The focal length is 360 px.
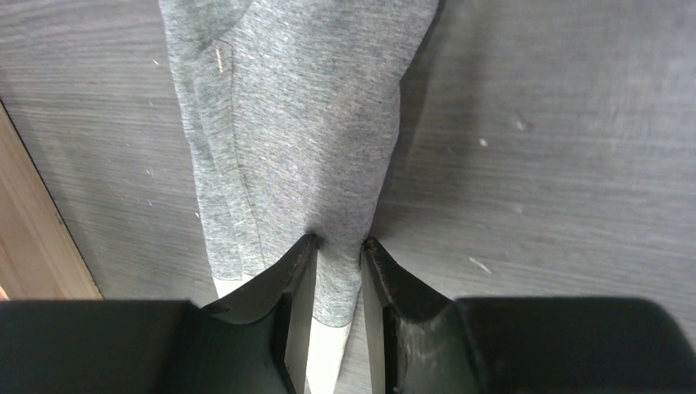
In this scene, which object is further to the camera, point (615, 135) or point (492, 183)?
point (492, 183)

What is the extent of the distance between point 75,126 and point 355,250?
0.17m

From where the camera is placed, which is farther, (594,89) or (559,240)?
(559,240)

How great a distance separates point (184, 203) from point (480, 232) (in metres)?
0.15

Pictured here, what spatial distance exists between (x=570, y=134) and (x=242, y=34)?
0.374ft

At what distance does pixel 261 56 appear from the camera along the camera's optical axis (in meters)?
0.13

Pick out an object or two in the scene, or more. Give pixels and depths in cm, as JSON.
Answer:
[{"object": "grey cloth", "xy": [304, 123], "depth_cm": 13.1}]

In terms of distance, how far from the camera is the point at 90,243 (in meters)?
0.26

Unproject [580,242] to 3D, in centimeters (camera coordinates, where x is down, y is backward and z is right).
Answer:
(1.4, -11.9, 8.0)

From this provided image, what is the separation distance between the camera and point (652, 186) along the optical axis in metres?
0.10

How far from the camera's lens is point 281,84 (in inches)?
5.04

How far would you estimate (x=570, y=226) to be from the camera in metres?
0.12

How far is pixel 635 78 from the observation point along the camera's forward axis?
0.09 m

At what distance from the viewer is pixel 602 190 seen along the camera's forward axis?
10.9 centimetres

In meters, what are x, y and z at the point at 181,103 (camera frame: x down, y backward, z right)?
(-0.042, -0.151, -0.069)

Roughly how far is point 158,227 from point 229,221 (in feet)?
0.21

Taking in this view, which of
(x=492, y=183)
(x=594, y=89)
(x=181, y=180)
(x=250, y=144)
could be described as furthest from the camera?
(x=181, y=180)

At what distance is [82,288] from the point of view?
0.910ft
